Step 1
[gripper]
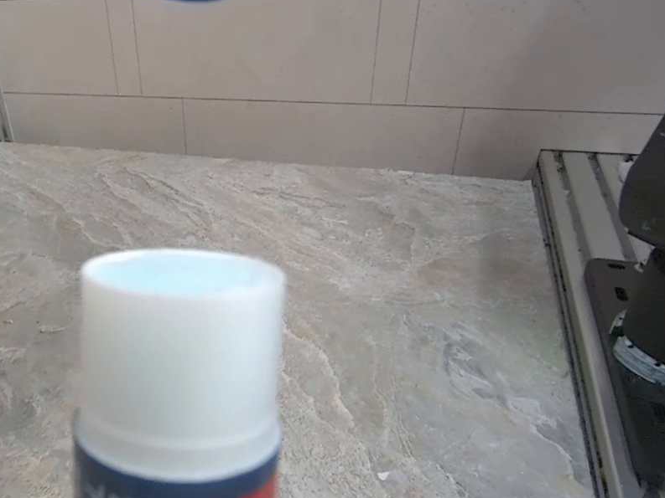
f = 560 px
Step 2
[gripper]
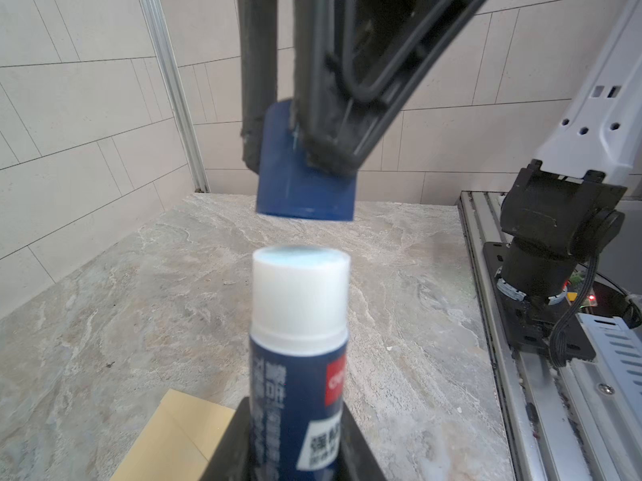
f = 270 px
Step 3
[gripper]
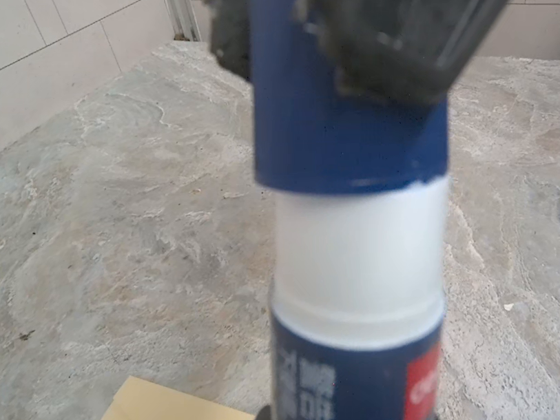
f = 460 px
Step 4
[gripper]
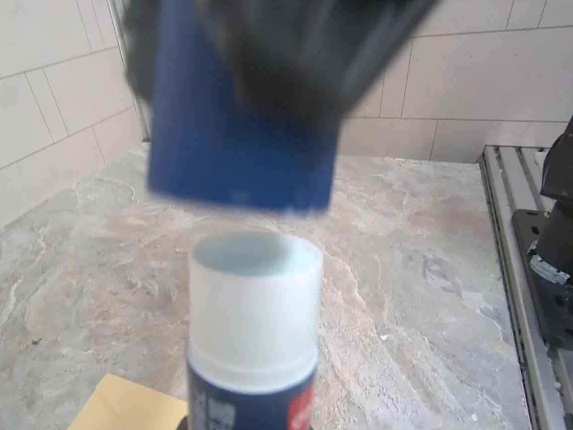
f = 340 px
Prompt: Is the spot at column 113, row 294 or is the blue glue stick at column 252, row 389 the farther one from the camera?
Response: spot at column 113, row 294

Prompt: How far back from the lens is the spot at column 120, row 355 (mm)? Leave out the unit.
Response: 300

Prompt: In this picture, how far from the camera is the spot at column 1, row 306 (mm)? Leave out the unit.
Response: 355

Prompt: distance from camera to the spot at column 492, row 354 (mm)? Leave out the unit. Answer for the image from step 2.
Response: 324

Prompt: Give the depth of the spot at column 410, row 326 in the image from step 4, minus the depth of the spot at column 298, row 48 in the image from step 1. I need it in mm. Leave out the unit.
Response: -353

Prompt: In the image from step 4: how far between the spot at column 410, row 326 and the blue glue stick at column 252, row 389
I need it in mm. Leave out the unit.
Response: 312

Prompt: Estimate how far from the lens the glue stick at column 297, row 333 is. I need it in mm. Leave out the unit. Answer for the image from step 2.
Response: 55

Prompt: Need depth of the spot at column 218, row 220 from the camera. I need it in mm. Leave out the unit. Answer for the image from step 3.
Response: 437

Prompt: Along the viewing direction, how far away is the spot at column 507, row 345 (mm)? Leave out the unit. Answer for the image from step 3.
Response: 289

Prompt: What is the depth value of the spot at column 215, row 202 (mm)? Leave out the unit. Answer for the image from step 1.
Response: 591

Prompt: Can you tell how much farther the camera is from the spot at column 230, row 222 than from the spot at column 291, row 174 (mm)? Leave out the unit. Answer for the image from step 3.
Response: 379

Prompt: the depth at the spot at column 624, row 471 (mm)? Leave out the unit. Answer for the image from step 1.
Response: 364

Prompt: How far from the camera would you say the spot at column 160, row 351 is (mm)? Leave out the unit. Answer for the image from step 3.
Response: 346

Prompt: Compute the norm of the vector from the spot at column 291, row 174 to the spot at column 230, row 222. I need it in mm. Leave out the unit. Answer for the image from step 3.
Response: 381

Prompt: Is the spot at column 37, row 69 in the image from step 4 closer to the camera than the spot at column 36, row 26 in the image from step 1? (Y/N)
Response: Y

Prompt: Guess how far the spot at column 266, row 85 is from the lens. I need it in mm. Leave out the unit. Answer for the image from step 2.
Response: 78

